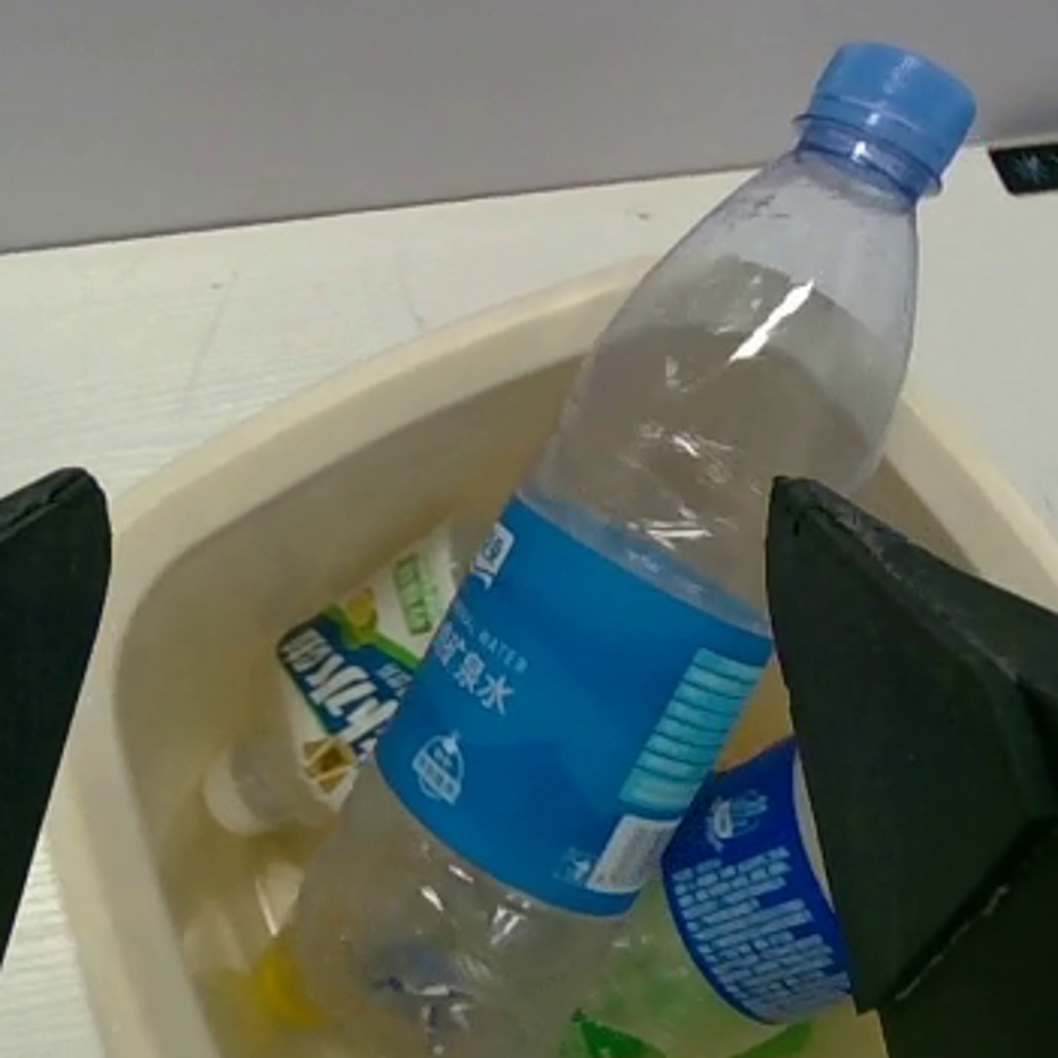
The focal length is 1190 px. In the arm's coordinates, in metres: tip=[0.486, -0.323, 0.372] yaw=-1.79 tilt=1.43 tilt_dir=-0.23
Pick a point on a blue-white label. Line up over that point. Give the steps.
Blue-white label: pixel (568, 715)
Where the gripper would land: (383, 726)
Gap right in the image ≈ 0.033 m
Gap up in the image ≈ -0.004 m
Image right, in the arm's axes = (cos(yaw), sin(yaw)) = (cos(-1.79), sin(-1.79)) = (-0.217, -0.976)
Image up, in the arm's axes = (-sin(yaw), cos(yaw)) = (0.976, -0.217)
Move = gap right × image right + gap up × image up = 0.033 × (-0.217, -0.976) + (-0.004) × (0.976, -0.217) = (-0.011, -0.031) m
Goal = tip + move = (0.486, -0.323) + (-0.011, -0.031) = (0.475, -0.354) m
Distance to move = √((-0.011)² + (-0.031)²) = 0.033 m
Lined up before moving (within 0.02 m)? 0.033 ≥ 0.02, so no
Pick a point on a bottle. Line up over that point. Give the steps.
Bottle: pixel (601, 649)
Where the gripper would land: (383, 726)
Gap right in the image ≈ 0.038 m
Gap up in the image ≈ 0.006 m
Image right, in the arm's axes = (cos(yaw), sin(yaw)) = (cos(-1.79), sin(-1.79)) = (-0.217, -0.976)
Image up, in the arm's axes = (-sin(yaw), cos(yaw)) = (0.976, -0.217)
Move = gap right × image right + gap up × image up = 0.038 × (-0.217, -0.976) + 0.006 × (0.976, -0.217) = (-0.002, -0.038) m
Goal = tip + move = (0.486, -0.323) + (-0.002, -0.038) = (0.484, -0.361) m
Distance to move = √((-0.002)² + (-0.038)²) = 0.038 m
Lined up before moving (within 0.02 m)? 0.038 ≥ 0.02, so no
